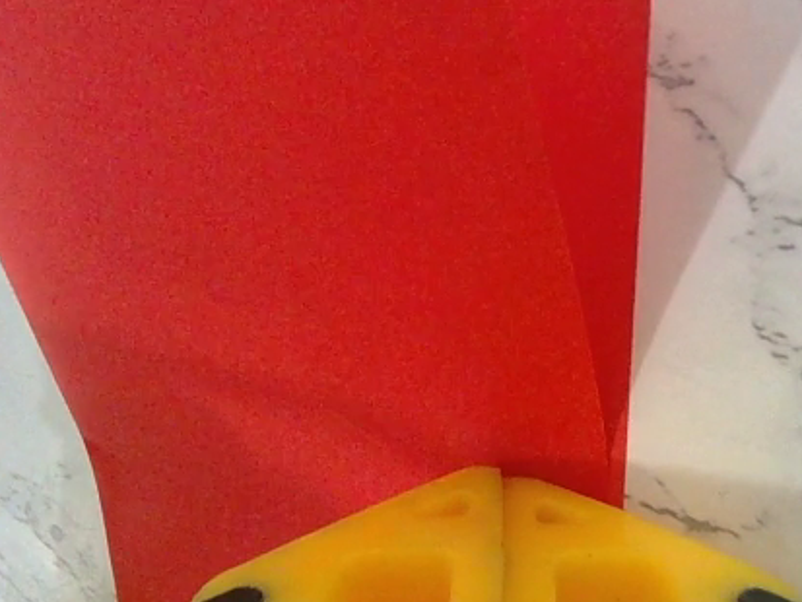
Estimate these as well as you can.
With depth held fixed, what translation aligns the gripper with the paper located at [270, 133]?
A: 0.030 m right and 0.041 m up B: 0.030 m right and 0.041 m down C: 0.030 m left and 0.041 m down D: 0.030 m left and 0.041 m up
D
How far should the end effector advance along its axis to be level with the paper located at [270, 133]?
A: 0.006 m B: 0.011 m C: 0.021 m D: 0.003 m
C
